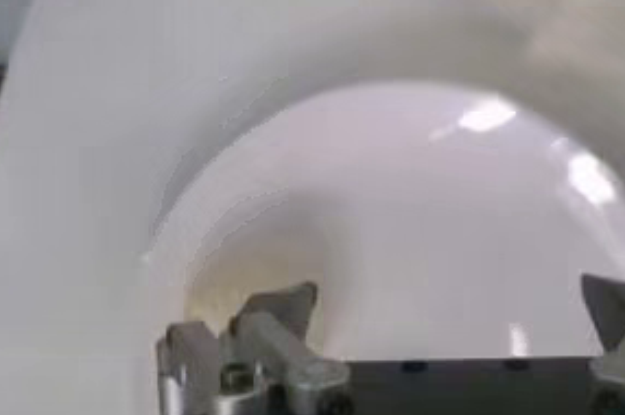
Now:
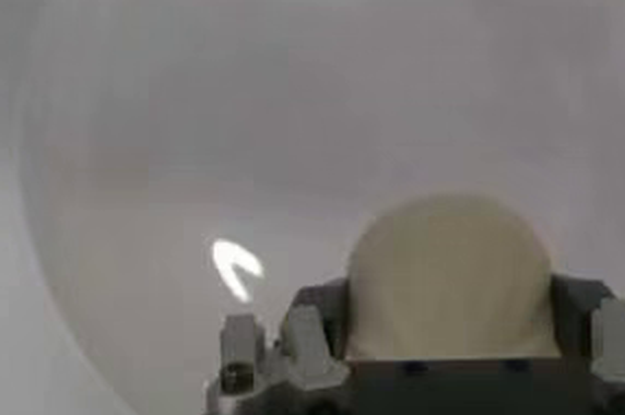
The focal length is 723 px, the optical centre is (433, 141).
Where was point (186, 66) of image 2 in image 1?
[258, 284]
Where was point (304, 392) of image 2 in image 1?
on the gripper
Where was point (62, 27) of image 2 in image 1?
[175, 247]
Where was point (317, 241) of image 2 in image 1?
out of view
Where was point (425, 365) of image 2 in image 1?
on the gripper
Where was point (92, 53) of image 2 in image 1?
[193, 268]
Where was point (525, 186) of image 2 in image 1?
hidden
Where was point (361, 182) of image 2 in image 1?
hidden
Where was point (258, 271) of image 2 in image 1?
out of view
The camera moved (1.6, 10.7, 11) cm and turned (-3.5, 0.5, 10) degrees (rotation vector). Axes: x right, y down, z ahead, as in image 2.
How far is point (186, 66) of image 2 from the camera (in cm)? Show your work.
In image 1: (258, 284)
Lens distortion: small
With the camera's turn undone = (258, 284) rotated by (3.5, -0.5, -10) degrees = (277, 267)
Shift in y = 267 - 66 = 201 px
Pixels from centre = 267 - 141 = 126 px
Depth = (focal length × move down - pixels from centre × move ahead) / shift = (723 × 10.7 - 126 × 11) / 201 = (7736.1 - 1386) / 201 = 6350.1 / 201 = 31.6 cm
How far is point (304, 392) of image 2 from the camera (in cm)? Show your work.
In image 1: it moves with the camera, so can't triangulate
Depth by eye ≈ 14.5 cm
